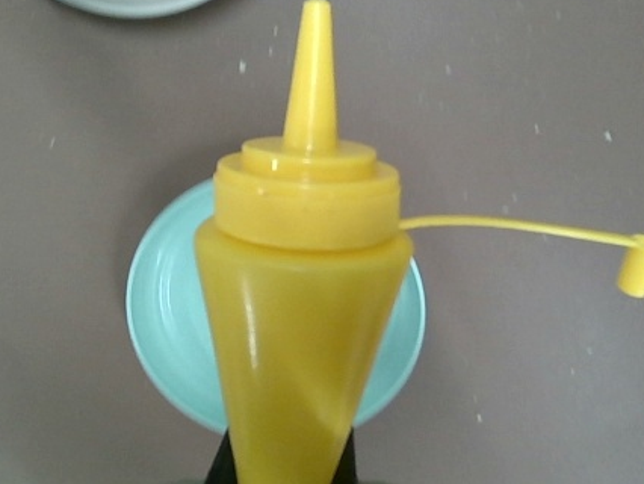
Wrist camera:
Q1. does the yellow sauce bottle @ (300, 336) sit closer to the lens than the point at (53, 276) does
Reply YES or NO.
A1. YES

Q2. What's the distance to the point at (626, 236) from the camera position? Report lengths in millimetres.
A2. About 388 millimetres

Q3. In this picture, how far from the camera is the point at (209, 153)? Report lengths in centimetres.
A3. About 37.8 centimetres

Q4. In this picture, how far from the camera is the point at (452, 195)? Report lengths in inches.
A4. About 15.1 inches

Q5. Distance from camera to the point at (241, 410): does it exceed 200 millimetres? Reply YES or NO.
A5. NO

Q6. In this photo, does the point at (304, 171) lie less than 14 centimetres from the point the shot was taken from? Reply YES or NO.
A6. YES

